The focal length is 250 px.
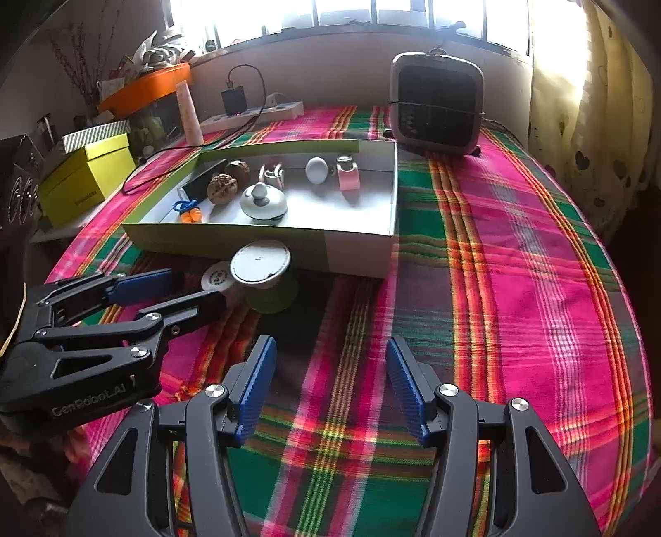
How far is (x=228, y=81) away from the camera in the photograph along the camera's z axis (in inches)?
16.33

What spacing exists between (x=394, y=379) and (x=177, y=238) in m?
0.180

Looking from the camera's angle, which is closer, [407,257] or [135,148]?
[407,257]

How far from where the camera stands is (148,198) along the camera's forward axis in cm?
20.8

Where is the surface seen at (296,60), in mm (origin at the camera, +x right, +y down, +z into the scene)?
(-79, -536, 457)

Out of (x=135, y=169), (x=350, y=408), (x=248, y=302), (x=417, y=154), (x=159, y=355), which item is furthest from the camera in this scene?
(x=135, y=169)

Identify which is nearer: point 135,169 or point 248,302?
point 248,302

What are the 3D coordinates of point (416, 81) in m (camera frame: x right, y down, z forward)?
(0.104, -0.229, 0.221)

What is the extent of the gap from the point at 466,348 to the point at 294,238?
0.117 metres

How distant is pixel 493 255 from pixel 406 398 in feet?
0.450

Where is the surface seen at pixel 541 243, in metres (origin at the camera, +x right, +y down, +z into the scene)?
(0.190, -0.030, 0.166)

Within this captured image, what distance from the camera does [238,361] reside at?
13.0cm

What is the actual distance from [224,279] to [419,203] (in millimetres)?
171

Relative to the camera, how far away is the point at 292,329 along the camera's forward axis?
0.464 ft

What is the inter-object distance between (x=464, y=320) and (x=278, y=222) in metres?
0.158

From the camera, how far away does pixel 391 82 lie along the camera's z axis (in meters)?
0.245

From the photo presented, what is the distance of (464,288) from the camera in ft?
0.483

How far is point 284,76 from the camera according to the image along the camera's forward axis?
0.492m

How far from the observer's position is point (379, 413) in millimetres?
107

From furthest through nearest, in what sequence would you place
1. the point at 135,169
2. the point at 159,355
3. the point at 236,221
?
1. the point at 135,169
2. the point at 236,221
3. the point at 159,355

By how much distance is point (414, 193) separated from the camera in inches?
8.67

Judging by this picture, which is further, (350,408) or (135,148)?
(135,148)

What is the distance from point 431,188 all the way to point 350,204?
0.286 feet
